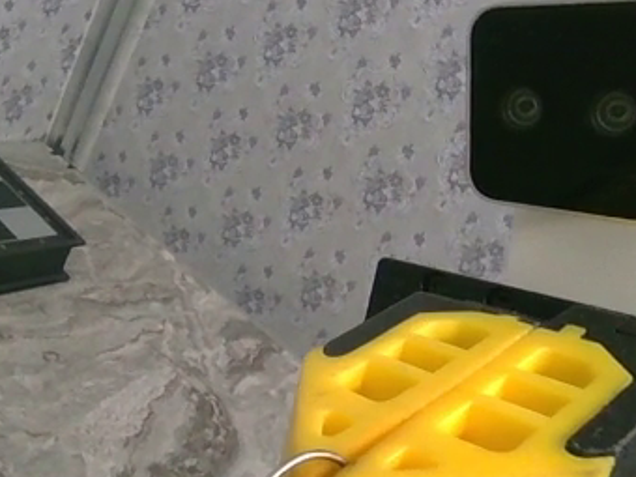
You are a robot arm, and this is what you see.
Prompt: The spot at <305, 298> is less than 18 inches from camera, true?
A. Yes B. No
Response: B

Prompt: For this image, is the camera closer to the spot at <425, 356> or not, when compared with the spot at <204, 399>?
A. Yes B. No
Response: A

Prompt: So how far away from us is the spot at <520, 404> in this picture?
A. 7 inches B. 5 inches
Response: B

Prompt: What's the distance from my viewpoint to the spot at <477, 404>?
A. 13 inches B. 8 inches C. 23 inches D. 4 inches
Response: D

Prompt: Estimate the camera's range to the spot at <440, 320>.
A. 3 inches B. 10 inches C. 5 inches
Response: C

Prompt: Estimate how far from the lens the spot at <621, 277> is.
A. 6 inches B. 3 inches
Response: A

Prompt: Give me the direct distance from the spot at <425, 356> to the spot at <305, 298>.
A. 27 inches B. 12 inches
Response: A

